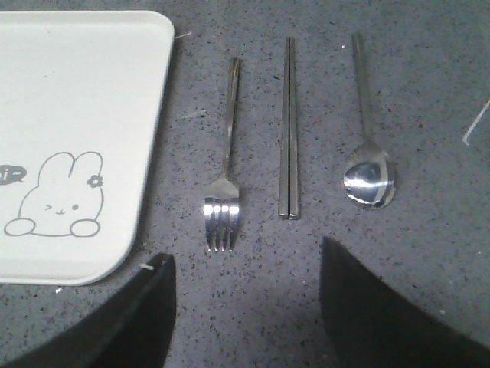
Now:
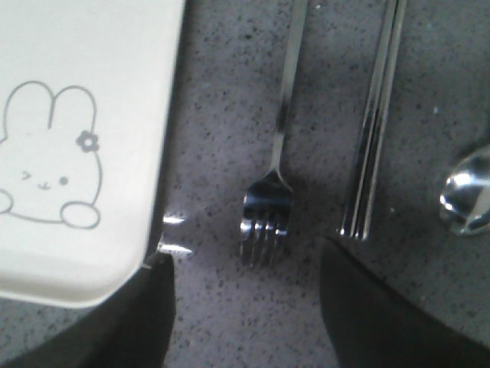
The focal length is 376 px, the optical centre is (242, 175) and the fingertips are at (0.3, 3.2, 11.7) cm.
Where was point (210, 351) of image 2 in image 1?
[186, 323]
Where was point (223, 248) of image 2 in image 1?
[194, 240]
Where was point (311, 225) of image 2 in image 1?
[258, 215]
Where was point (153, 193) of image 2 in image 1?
[138, 209]
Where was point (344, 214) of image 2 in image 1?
[280, 205]
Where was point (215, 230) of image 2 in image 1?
[187, 228]
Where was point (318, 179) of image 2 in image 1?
[258, 186]
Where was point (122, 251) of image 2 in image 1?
[114, 247]
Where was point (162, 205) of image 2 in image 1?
[146, 216]
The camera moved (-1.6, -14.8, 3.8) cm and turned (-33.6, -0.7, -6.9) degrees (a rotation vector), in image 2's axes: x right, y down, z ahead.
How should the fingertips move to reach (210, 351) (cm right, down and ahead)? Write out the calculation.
In image 1: (186, 323)
Lens distortion: small
With the camera's turn undone = (186, 323) rotated by (33.6, 0.7, 6.9) degrees = (190, 88)
Disparity in y = 88 - 351 = -263 px
Pixels from centre = 88 - 175 = -87 px
Depth = (focal length · move down - pixels from centre · move ahead) / disparity = (376 · (-14.8) - (-87) · 3.8) / (-263) = (-5564.8 - (-330.6)) / (-263) = -5234.2 / (-263) = 19.9 cm
Right of the camera = (x - centre x) · depth / focal length = (210 - 242) · 19.9 / 376 = -1.7 cm
Down from the camera = (y - centre y) · depth / focal length = (351 - 175) · 19.9 / 376 = 9.3 cm
From the fingertips = (right, down, depth) - fingertips = (-1.7, 9.3, 19.9) - (0.3, 3.2, 11.7) = (-2.0, 6.1, 8.2) cm
Would closing now pinch that exact spot? no
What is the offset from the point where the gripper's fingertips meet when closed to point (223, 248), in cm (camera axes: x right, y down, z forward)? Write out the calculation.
In image 1: (194, 240)
Lens distortion: small
With the camera's turn undone = (194, 240) rotated by (33.6, 0.7, 6.9) degrees = (201, 3)
Disparity in y = 3 - 248 = -245 px
Pixels from centre = 3 - 175 = -172 px
Depth = (focal length · move down - pixels from centre · move ahead) / disparity = (376 · (-14.8) - (-172) · 3.8) / (-245) = (-5564.8 - (-653.6)) / (-245) = -4911.2 / (-245) = 20.0 cm
Right of the camera = (x - centre x) · depth / focal length = (223 - 242) · 20.0 / 376 = -1.0 cm
Down from the camera = (y - centre y) · depth / focal length = (248 - 175) · 20.0 / 376 = 3.9 cm
From the fingertips = (right, down, depth) - fingertips = (-1.0, 3.9, 20.0) - (0.3, 3.2, 11.7) = (-1.3, 0.7, 8.3) cm
Would closing now pinch that exact spot? no
